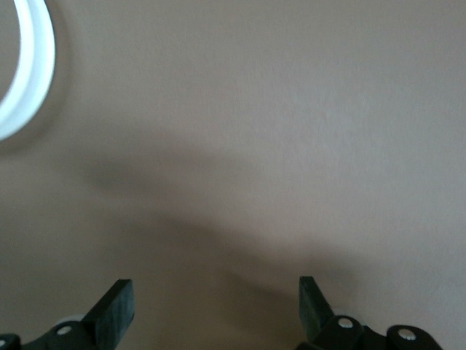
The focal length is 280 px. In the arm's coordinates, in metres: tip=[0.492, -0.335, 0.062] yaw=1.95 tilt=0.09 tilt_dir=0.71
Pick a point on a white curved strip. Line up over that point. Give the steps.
White curved strip: pixel (28, 90)
Going straight down, the gripper lands at: (220, 238)
Offset right in the picture ≈ -0.131 m
Offset up in the picture ≈ 0.119 m
Picture right, in the arm's axes = (cos(yaw), sin(yaw)) = (cos(1.95), sin(1.95)) = (-0.370, 0.929)
Picture up, in the arm's axes = (-sin(yaw), cos(yaw)) = (-0.929, -0.370)
Move = offset right * picture right + offset up * picture up = -0.131 * (-0.370, 0.929) + 0.119 * (-0.929, -0.370) = (-0.062, -0.166) m
New position = tip + move = (0.492, -0.335) + (-0.062, -0.166) = (0.430, -0.501) m
Length of the move = sqrt((-0.062)^2 + (-0.166)^2) = 0.177 m
Lined up before moving (within 0.02 m)? 0.177 >= 0.02, so no
